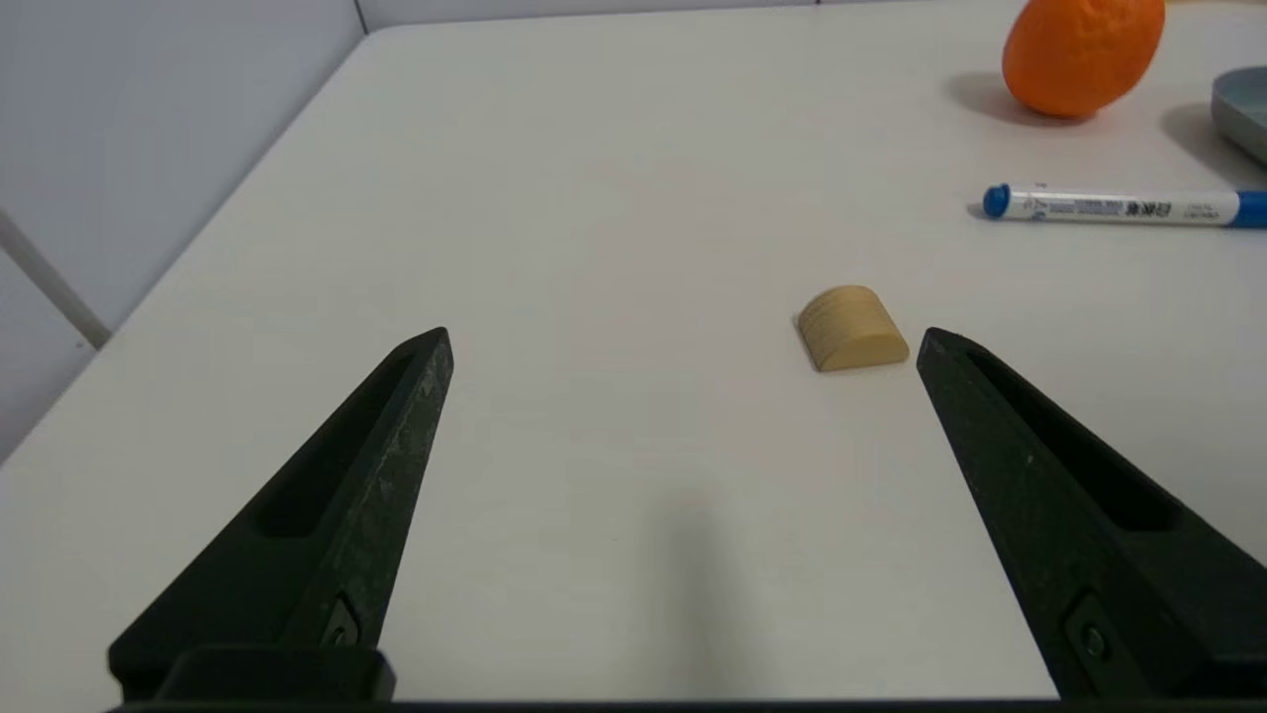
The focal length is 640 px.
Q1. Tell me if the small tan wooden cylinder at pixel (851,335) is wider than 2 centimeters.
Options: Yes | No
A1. Yes

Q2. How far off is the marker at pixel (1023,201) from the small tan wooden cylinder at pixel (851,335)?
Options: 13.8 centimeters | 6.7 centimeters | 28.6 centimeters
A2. 13.8 centimeters

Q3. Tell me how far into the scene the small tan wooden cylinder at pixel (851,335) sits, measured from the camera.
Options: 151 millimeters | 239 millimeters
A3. 239 millimeters

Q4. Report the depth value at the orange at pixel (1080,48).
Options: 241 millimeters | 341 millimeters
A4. 341 millimeters

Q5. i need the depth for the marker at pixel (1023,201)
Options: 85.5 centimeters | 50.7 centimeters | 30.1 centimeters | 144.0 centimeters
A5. 30.1 centimeters

